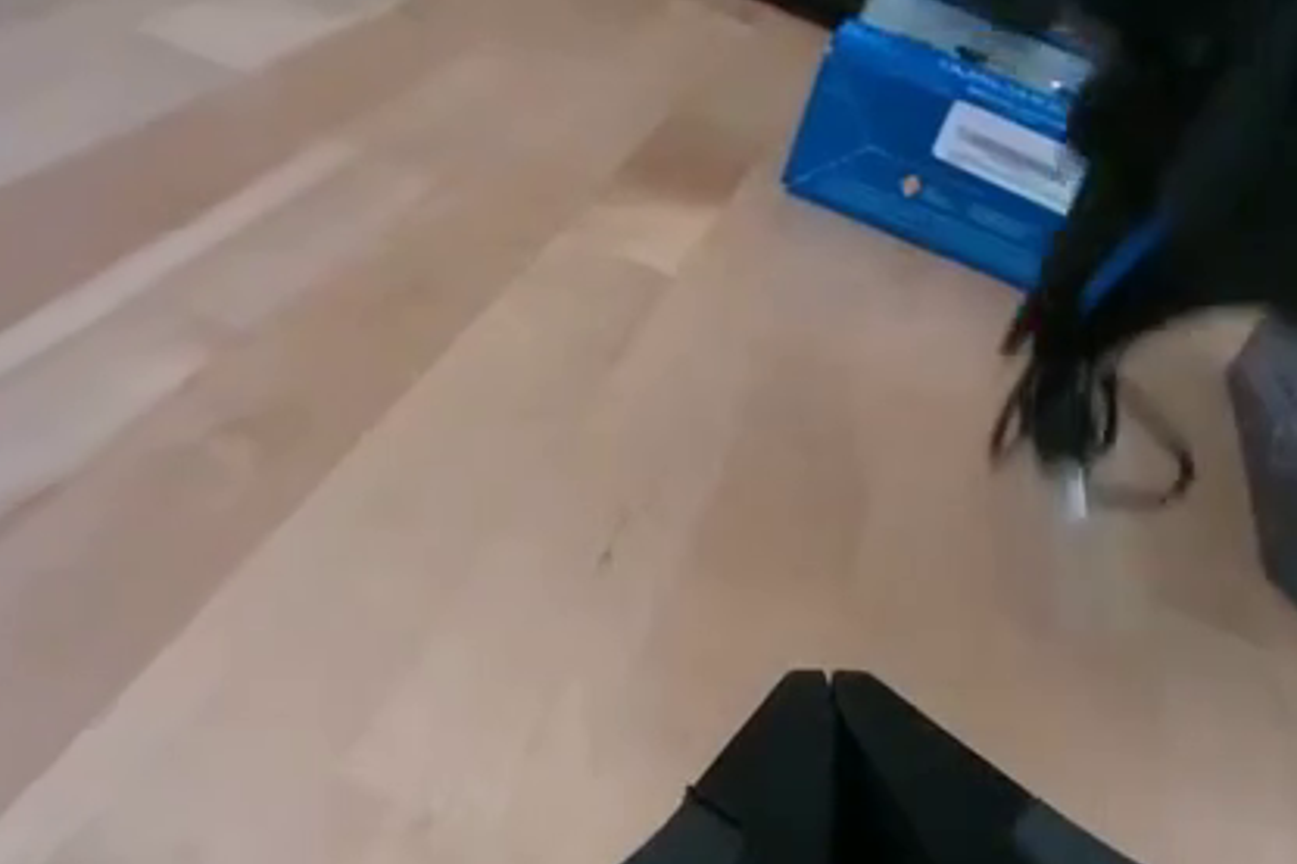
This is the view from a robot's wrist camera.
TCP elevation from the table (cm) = 10.8
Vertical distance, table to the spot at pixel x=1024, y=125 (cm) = 6.4
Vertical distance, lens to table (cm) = 19.3
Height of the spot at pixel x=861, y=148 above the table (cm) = 3.0
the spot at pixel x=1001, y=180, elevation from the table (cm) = 4.0
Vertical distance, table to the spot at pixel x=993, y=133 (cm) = 5.6
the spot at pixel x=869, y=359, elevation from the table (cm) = 0.0
